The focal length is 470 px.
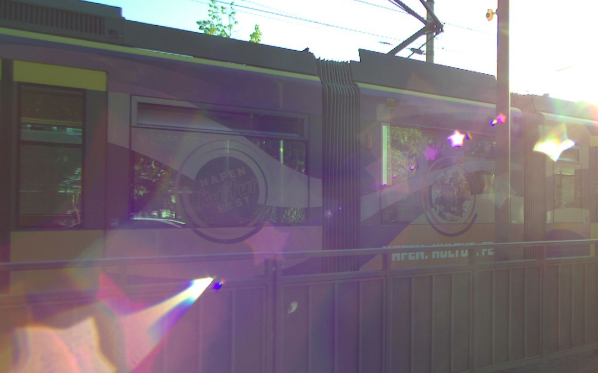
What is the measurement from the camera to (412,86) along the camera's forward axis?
632 cm

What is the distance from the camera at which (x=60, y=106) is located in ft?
14.7

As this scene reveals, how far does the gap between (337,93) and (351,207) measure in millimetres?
1338

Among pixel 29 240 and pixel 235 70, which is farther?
pixel 235 70

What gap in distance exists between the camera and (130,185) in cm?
478

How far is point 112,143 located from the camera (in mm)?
4706

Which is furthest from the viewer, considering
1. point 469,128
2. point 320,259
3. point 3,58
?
point 469,128

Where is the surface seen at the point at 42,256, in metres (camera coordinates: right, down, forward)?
(-2.25, 0.60, 4.44)

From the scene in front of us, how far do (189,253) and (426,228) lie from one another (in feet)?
10.1

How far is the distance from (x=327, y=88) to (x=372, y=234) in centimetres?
181

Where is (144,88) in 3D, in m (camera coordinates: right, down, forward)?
(-1.49, -0.92, 4.80)

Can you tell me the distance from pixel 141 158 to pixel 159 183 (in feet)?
0.93

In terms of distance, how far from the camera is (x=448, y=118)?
6339 millimetres

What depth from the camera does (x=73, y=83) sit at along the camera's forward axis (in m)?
4.57

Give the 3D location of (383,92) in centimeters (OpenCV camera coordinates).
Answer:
(108, -116, 590)

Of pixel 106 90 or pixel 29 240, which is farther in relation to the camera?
pixel 106 90

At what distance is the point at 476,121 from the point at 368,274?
2.66m

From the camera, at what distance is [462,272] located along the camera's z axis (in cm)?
626

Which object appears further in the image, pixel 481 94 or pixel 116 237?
pixel 481 94

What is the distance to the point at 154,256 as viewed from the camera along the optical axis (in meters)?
4.78

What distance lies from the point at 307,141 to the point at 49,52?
8.63 feet

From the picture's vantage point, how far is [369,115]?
230 inches

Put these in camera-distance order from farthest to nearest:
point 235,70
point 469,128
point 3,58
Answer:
point 469,128, point 235,70, point 3,58
